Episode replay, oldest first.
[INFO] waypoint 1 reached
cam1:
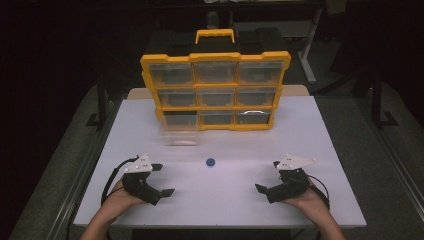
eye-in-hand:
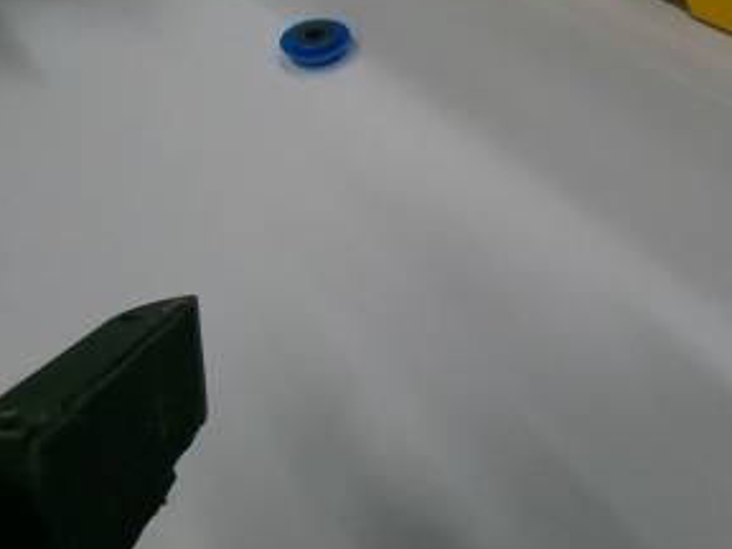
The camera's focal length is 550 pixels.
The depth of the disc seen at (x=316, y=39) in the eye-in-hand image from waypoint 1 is twenty-three centimetres.
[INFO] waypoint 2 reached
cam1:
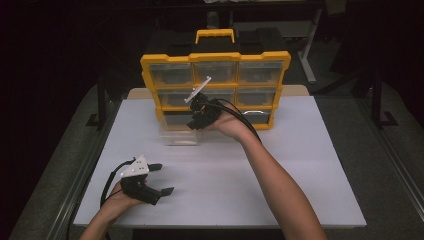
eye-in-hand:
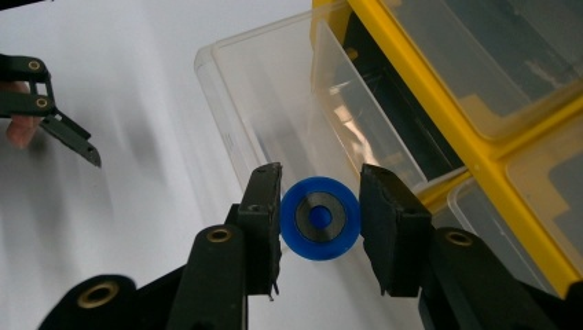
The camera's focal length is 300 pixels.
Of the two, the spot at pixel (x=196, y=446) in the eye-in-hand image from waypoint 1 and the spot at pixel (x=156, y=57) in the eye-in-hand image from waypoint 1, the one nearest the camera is the spot at pixel (x=196, y=446) in the eye-in-hand image from waypoint 1.
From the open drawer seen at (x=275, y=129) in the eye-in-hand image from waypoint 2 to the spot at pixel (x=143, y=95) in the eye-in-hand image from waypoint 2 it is thirteen centimetres.
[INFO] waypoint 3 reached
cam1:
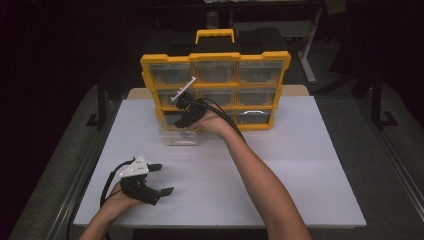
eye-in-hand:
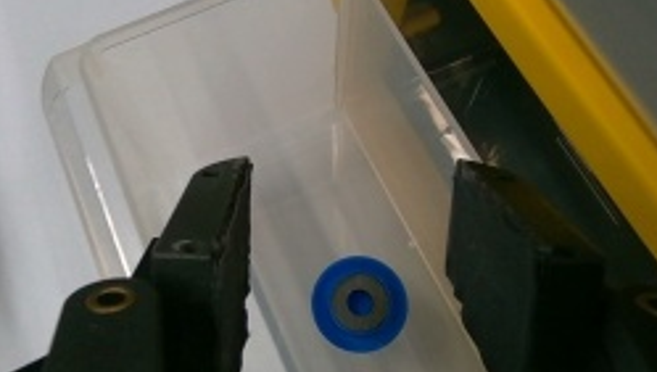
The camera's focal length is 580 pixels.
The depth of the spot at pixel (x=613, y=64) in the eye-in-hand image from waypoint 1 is twenty-one centimetres.
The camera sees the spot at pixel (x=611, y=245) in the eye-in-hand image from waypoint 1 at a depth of sixteen centimetres.
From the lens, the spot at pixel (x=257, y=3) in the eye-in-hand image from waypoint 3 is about fourteen centimetres away.
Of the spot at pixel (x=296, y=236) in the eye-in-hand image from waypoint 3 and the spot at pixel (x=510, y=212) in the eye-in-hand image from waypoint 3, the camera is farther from the spot at pixel (x=296, y=236) in the eye-in-hand image from waypoint 3.
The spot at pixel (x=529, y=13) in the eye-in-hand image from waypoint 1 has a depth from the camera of twenty-four centimetres.
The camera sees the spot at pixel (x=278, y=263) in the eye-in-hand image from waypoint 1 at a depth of seventeen centimetres.
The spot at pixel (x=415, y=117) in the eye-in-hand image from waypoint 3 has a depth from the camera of fifteen centimetres.
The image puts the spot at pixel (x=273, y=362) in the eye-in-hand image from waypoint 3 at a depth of twenty centimetres.
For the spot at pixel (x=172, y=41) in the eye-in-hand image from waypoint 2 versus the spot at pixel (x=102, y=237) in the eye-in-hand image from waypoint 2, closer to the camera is the spot at pixel (x=102, y=237) in the eye-in-hand image from waypoint 2.
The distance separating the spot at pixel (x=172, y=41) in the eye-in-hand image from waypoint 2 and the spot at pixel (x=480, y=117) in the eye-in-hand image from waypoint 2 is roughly twenty-nine centimetres.
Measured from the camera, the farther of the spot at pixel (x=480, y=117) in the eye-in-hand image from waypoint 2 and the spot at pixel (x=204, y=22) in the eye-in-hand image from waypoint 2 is the spot at pixel (x=204, y=22) in the eye-in-hand image from waypoint 2.
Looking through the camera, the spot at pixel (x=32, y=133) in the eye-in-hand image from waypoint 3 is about twenty-three centimetres away.
